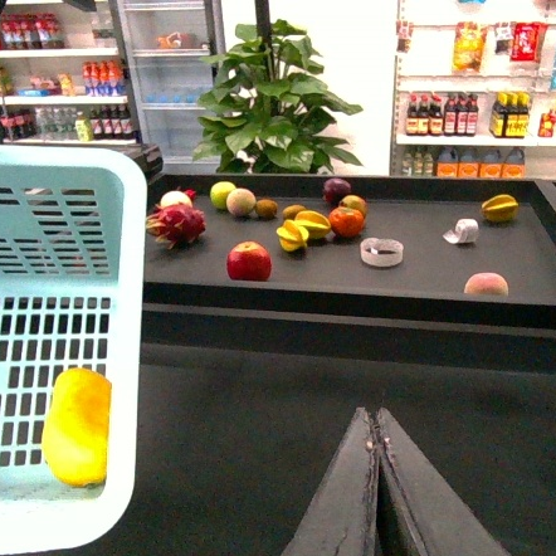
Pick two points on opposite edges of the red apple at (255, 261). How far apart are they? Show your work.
Physical size: about 9.2 cm
Edge pixels: (227, 261), (271, 261)
Size in pixels = 271 - 227 = 44 px
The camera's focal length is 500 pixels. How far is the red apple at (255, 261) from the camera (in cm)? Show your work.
Depth = focal length * physical size / size in pixels = 500 * 9.2 / 44 = 104.5 cm
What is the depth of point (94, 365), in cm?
52.3
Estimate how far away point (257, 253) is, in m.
1.059
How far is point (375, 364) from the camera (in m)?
0.822
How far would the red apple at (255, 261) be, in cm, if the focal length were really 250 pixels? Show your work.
Depth = focal length * physical size / size in pixels = 250 * 9.2 / 44 = 52.3 cm
